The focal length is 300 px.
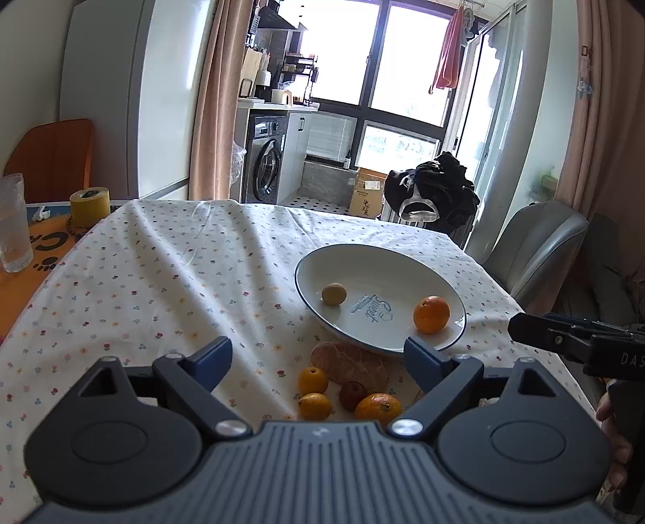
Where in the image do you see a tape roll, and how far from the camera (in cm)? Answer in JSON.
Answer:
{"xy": [90, 203], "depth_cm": 39.8}

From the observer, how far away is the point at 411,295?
39.2cm

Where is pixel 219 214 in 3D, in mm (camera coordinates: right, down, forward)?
(-185, -101, 533)

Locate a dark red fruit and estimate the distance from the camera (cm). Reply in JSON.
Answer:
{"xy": [353, 396], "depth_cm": 23.4}

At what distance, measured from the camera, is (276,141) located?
1.968 meters

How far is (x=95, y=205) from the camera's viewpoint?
407 mm

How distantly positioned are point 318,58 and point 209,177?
2151mm

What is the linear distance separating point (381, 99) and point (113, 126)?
2.443m

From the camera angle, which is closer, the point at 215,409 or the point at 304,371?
the point at 215,409

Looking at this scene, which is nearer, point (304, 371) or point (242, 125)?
point (304, 371)

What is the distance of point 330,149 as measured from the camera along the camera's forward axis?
2.873 m

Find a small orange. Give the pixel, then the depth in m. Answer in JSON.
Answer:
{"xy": [378, 407], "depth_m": 0.209}

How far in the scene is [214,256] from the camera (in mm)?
403

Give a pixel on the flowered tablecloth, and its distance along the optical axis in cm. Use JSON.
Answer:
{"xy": [153, 282], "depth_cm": 32.7}

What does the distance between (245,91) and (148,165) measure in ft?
3.212

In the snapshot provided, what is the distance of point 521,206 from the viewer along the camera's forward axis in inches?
46.86

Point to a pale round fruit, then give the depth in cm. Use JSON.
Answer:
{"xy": [334, 294], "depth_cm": 34.5}

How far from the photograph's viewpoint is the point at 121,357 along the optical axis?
0.744 feet

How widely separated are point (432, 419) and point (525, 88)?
152.8 centimetres

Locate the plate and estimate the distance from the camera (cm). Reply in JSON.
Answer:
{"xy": [403, 263], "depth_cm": 41.9}

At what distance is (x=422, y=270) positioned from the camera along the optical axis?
0.408 meters

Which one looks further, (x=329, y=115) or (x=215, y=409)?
(x=329, y=115)

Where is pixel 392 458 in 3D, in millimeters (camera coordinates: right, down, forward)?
(14, 37, 49)
